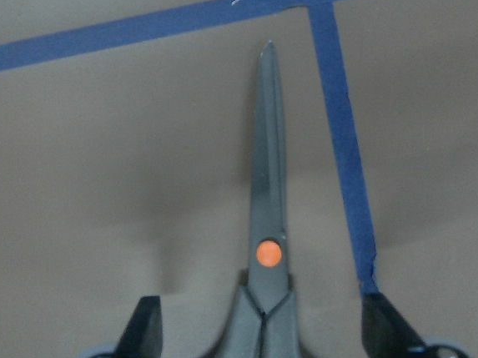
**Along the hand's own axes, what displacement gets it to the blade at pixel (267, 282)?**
0.3 cm right, 1.1 cm up and 0.2 cm back from the fingertips.

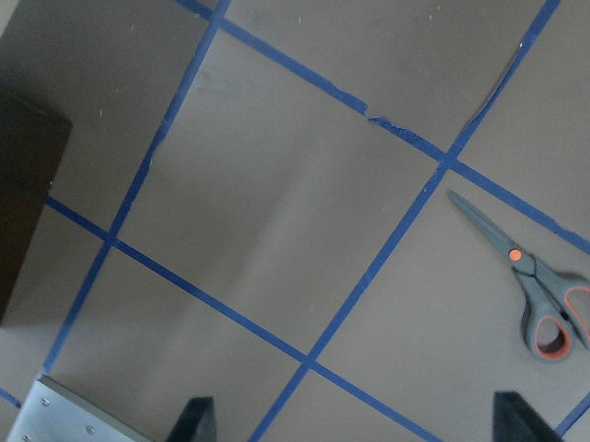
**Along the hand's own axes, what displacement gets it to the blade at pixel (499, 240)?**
14.9 cm right, 2.9 cm up and 25.5 cm forward from the fingertips.

